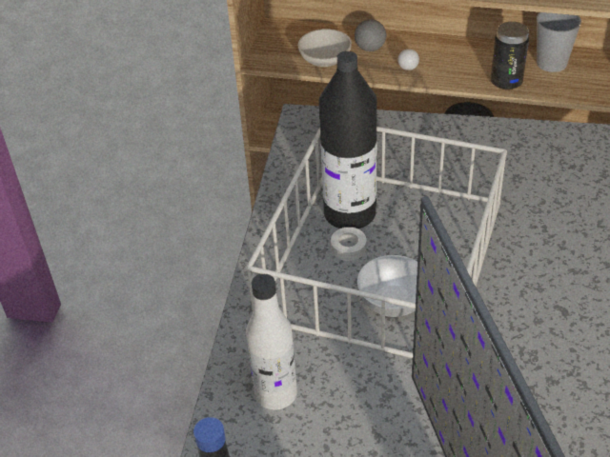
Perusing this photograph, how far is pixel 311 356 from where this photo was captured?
4.562ft

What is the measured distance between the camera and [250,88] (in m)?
2.080

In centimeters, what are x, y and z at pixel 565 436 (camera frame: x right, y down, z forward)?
(34.8, 27.8, 127.6)

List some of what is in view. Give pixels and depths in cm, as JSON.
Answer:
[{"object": "bowl", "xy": [389, 283], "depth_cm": 147.5}]

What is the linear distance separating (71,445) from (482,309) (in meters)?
1.449

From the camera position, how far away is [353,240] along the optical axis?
5.088 ft

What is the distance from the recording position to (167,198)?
2656 millimetres

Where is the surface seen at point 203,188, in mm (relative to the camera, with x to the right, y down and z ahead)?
(-285, -114, 2680)

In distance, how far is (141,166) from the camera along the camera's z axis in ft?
9.055

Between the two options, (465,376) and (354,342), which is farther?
(354,342)

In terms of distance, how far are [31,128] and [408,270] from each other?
1.791 meters

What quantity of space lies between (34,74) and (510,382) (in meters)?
2.588

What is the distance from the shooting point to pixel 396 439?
1285 mm

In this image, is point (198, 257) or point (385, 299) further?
point (198, 257)

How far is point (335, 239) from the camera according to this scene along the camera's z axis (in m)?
1.532

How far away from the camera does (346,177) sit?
1491 mm

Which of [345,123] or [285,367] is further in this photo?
[345,123]

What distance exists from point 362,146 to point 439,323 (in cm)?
48.8
